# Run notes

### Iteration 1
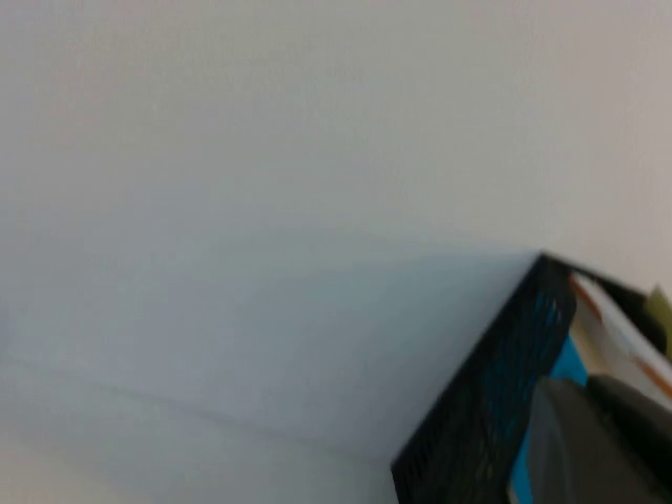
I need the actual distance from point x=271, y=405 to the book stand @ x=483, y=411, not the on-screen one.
7.7 inches.
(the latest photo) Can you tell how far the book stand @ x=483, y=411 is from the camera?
20.8 inches.

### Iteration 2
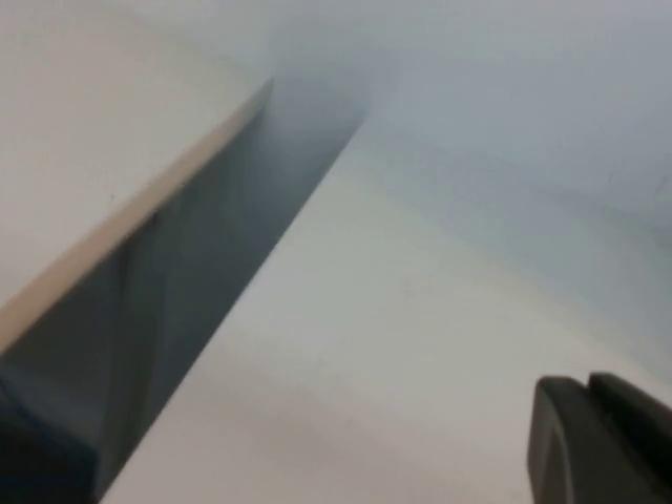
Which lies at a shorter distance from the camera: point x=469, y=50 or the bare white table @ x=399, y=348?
The bare white table @ x=399, y=348.
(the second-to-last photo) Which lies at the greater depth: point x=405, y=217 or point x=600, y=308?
Point x=405, y=217.
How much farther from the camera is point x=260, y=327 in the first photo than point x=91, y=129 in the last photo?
5.7 inches.
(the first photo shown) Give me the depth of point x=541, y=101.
19.1 inches.
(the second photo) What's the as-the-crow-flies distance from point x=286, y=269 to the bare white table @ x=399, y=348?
3.2 inches.
